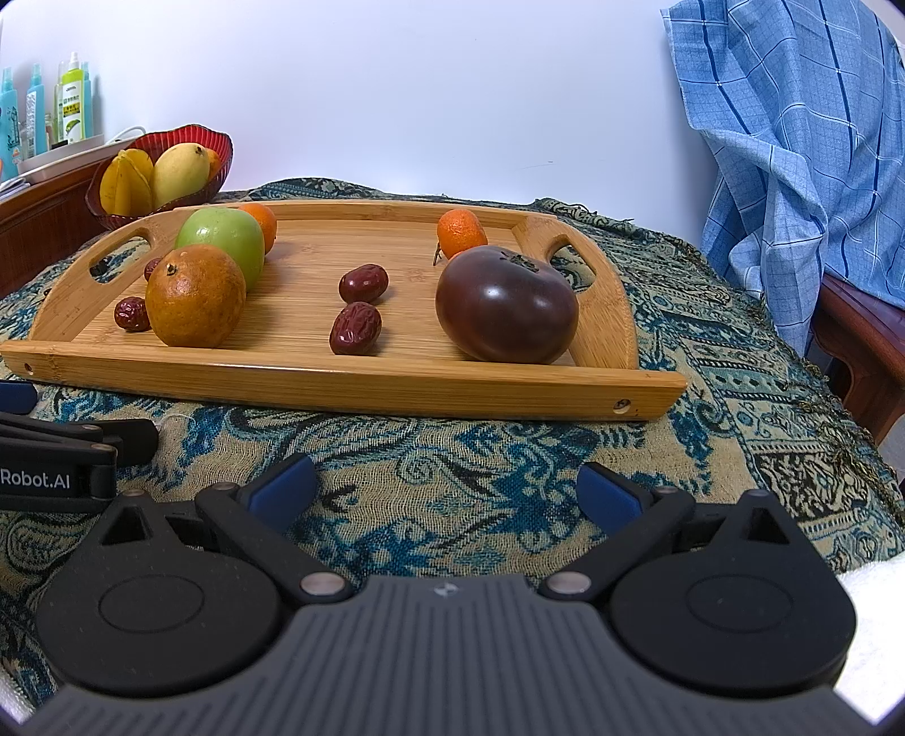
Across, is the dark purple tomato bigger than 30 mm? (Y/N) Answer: Y.
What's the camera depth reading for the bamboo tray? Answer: 163 mm.
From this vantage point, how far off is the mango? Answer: 392 mm.
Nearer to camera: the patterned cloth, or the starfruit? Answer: The patterned cloth.
